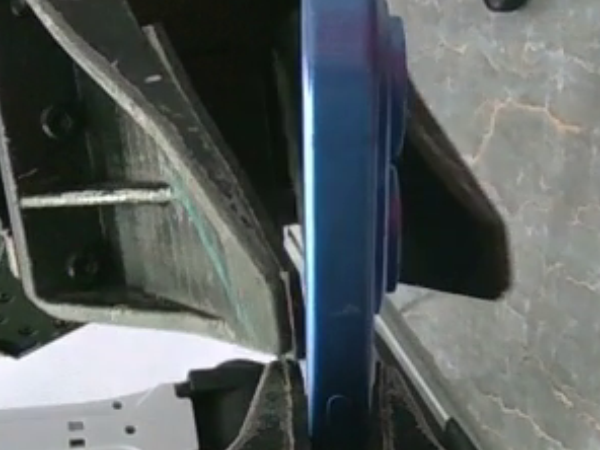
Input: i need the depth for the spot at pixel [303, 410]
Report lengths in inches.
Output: Roughly 4.5 inches.
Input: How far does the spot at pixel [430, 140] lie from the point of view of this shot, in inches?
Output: Roughly 6.0 inches.
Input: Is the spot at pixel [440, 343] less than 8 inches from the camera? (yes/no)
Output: No.
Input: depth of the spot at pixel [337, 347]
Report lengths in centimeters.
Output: Roughly 10.0 centimeters.
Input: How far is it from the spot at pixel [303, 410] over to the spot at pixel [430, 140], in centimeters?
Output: Roughly 5.9 centimeters.
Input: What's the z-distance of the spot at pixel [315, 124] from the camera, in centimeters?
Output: Roughly 9.1 centimeters.
